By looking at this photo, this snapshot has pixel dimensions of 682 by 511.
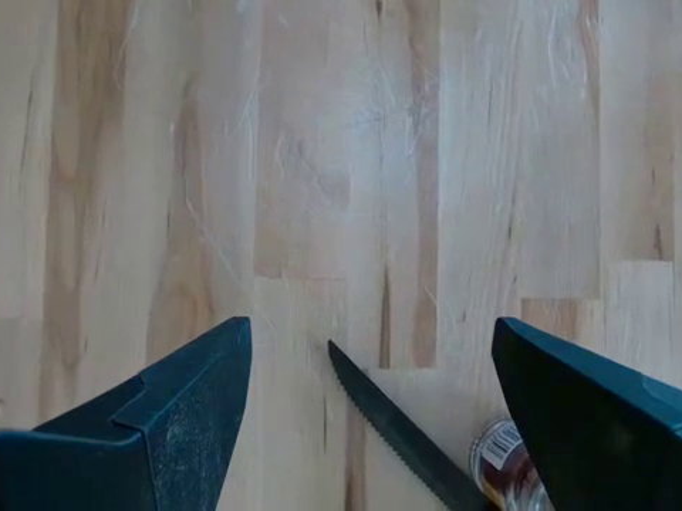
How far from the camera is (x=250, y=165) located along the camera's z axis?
21.0 centimetres

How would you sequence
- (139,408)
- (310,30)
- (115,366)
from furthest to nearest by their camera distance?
(310,30)
(115,366)
(139,408)

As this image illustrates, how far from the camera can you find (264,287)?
0.21 meters

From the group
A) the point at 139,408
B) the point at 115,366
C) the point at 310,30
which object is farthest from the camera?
the point at 310,30

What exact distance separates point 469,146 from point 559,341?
0.511 ft

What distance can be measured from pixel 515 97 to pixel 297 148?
0.372 feet

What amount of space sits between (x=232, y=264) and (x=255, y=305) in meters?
0.02

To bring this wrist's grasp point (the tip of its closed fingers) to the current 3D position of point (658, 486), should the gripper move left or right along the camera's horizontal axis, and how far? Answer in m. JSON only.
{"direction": "right", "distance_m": 0.033}

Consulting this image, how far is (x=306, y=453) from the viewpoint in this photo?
0.685 feet

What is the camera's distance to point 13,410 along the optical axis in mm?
190

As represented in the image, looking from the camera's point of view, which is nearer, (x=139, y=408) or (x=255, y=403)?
(x=139, y=408)

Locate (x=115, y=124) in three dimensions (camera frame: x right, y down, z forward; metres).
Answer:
(-0.100, -0.058, 0.201)

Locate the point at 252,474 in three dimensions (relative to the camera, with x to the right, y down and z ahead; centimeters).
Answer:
(-4.0, 9.9, 20.5)

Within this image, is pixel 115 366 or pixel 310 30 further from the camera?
pixel 310 30

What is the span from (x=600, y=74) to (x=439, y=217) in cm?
11.7

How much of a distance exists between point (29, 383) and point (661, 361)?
30.3 cm

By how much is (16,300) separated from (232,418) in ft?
0.51

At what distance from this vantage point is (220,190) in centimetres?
20.8

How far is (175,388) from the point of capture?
6.9 cm

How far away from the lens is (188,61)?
208 mm

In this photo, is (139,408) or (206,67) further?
(206,67)

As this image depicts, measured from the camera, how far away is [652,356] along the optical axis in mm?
239

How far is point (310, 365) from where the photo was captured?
0.21 meters

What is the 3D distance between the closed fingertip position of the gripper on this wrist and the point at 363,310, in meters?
0.11

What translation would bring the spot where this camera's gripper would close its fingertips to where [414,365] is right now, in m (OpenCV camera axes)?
(0.026, 0.033, 0.109)

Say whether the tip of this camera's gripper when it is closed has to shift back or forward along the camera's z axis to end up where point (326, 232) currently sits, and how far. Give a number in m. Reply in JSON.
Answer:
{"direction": "forward", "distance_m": 0.105}

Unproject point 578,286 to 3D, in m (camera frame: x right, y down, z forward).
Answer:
(0.120, 0.015, 0.234)
